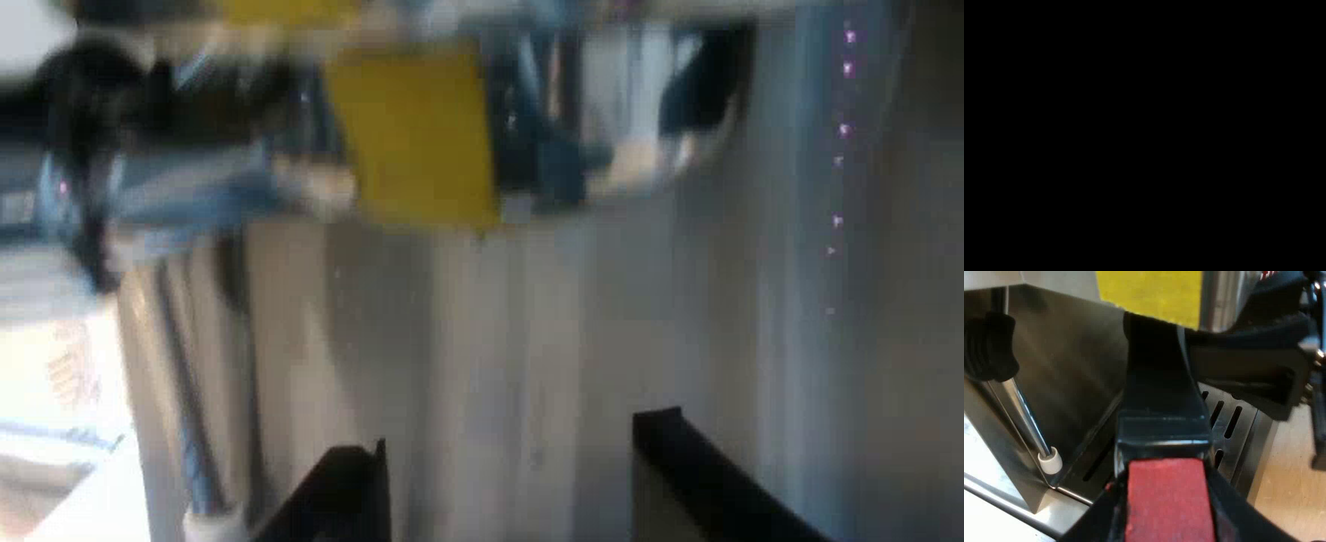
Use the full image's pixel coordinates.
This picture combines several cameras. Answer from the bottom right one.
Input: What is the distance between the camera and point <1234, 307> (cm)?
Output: Approximately 7.6 centimeters
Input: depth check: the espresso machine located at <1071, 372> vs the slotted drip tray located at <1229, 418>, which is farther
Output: The slotted drip tray
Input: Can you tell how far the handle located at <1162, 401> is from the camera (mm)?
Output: Approximately 100 millimeters
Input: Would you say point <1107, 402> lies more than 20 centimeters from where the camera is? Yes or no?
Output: Yes
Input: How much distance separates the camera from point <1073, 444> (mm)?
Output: Approximately 252 millimeters
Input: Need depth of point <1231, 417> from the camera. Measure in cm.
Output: Approximately 28.2 centimeters
